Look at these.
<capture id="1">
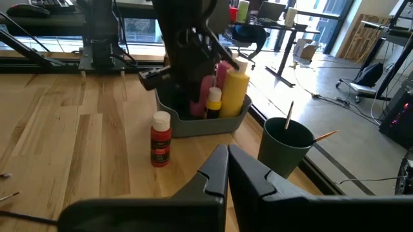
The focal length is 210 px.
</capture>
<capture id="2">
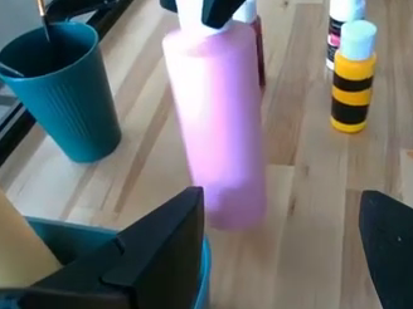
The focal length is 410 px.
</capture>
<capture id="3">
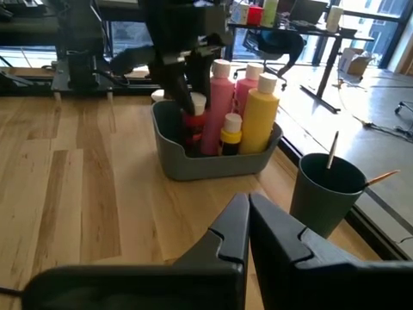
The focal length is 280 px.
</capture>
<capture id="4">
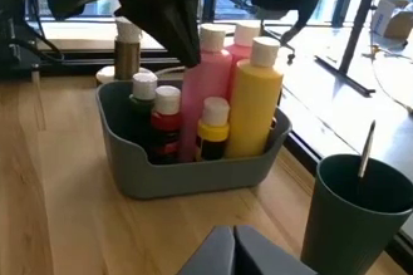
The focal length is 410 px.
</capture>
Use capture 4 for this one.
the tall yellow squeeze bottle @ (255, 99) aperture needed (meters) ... 0.049
